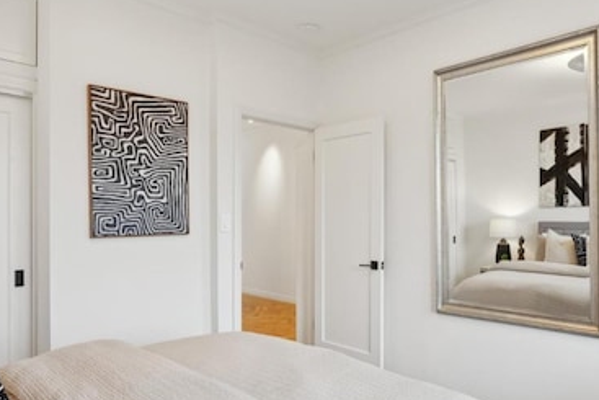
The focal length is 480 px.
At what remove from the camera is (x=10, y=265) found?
291 cm

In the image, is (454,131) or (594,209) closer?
(594,209)

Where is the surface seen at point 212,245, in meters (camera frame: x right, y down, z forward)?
(-0.57, 0.32, 3.35)

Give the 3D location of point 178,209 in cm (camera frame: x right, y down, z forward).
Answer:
(-77, 7, 324)

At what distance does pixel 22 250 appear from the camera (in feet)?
9.67

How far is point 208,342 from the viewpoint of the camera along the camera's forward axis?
2109 mm

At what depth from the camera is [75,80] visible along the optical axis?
2913mm

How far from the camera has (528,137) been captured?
8.67ft

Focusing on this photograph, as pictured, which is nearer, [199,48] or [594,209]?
[594,209]

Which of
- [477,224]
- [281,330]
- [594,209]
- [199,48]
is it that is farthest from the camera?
[281,330]

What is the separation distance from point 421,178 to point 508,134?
0.67 meters

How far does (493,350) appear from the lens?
2.76m

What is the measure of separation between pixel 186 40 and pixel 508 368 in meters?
2.96

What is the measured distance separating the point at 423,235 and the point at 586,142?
3.90ft

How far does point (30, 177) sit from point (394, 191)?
89.3 inches

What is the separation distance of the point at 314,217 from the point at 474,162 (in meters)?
1.53

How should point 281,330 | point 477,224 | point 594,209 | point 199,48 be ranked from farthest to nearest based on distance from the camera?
point 281,330 > point 199,48 > point 477,224 > point 594,209

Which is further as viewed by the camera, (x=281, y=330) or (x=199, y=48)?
(x=281, y=330)

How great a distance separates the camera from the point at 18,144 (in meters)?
2.98

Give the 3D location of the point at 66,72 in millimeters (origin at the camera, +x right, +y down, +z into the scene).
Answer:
(-1278, -702, 2884)

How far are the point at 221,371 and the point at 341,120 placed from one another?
2.52 meters

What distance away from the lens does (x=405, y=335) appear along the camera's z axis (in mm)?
3266

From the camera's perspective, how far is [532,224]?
8.53ft
